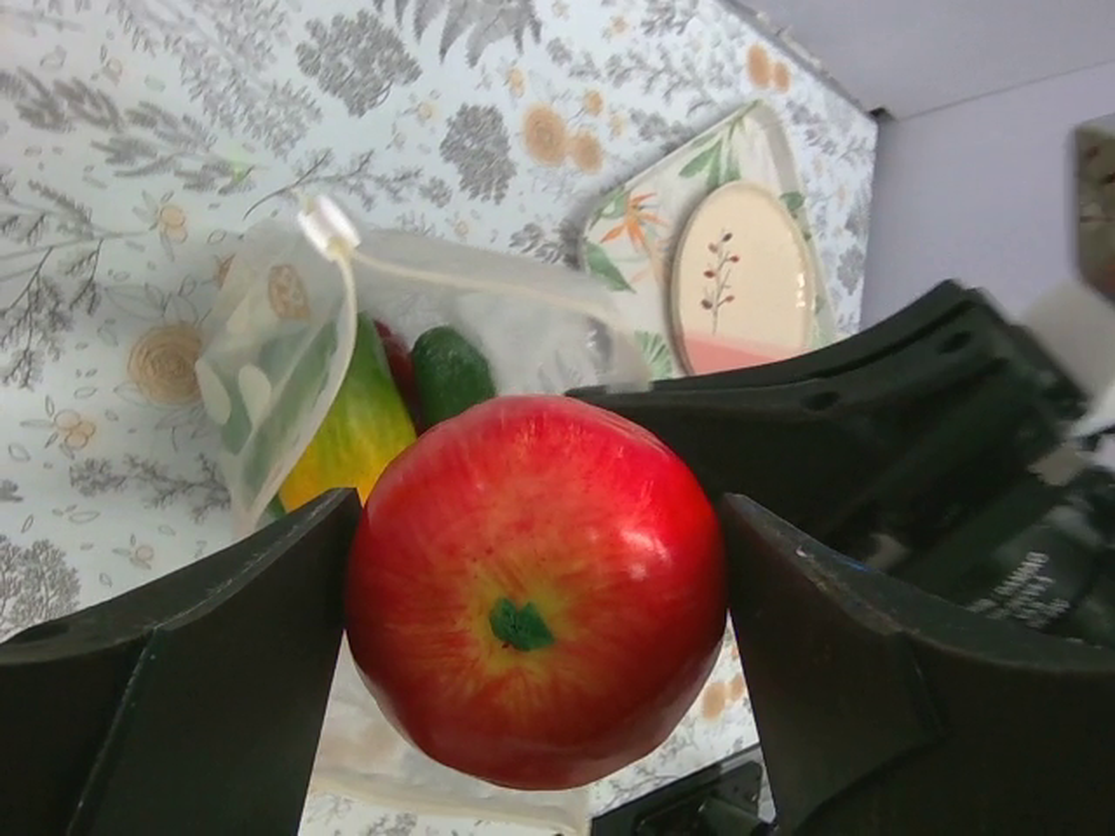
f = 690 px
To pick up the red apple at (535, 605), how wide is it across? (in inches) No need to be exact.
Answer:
Roughly 3 in.
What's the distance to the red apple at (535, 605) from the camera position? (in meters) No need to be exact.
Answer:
The camera is 0.11 m from the red apple at (535, 605).
